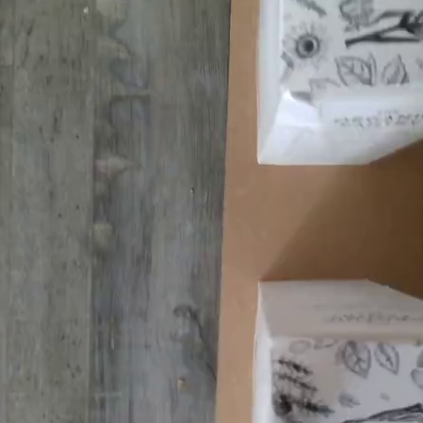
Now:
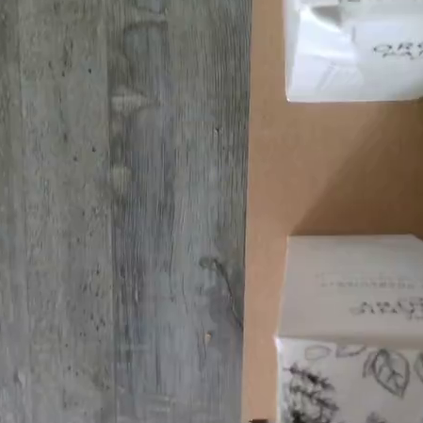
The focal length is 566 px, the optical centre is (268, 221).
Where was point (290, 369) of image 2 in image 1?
[279, 361]
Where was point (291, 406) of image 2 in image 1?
[279, 390]
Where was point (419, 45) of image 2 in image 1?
[368, 119]
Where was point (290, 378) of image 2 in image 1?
[279, 367]
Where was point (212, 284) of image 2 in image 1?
[185, 332]
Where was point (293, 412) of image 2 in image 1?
[281, 395]
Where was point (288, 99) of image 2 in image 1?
[259, 162]
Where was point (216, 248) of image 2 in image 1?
[190, 297]
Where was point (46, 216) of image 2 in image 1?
[29, 268]
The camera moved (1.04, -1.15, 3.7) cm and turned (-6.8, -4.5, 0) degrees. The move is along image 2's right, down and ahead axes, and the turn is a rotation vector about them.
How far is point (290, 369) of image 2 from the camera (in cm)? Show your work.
Same point in image 1: (279, 361)
Lens distortion: small
With the camera's turn undone = (279, 361) rotated by (6.8, 4.5, 0) degrees = (323, 292)
Shift in y = 292 − 369 = -77 px
Pixels from centre = 292 − 221 = 71 px
Depth = (focal length × move down − pixels from centre × move ahead) ÷ shift = (566 × (-1.15) − 71 × 3.7) ÷ (-77) = (-650.9 − 262.7) ÷ (-77) = -913.6 ÷ (-77) = 11.9 cm
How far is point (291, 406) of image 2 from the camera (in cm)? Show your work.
Same point in image 1: (279, 390)
Lens distortion: small
With the camera's turn undone = (279, 390) rotated by (6.8, 4.5, 0) degrees = (323, 320)
Shift in y = 320 − 406 = -86 px
Pixels from centre = 320 − 221 = 99 px
Depth = (focal length × move down − pixels from centre × move ahead) ÷ shift = (566 × (-1.15) − 99 × 3.7) ÷ (-86) = (-650.9 − 366.3) ÷ (-86) = -1017.2 ÷ (-86) = 11.8 cm
